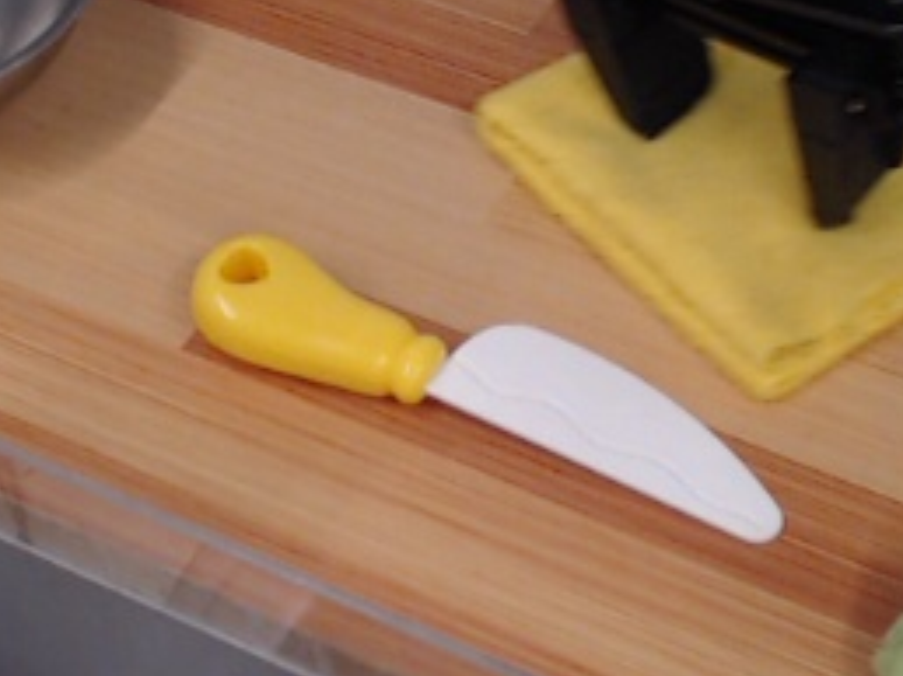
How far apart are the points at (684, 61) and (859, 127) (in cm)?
7.1
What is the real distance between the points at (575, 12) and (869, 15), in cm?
8.1
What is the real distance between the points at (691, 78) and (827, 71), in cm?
7.9
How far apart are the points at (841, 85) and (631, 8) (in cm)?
6.6
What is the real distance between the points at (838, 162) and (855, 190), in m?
0.013
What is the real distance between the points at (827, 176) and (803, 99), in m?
0.023
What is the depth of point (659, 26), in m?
0.482
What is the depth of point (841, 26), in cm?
42.7
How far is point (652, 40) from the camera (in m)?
0.482
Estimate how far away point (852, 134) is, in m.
0.433
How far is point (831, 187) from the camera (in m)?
0.449
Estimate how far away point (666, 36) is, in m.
0.486
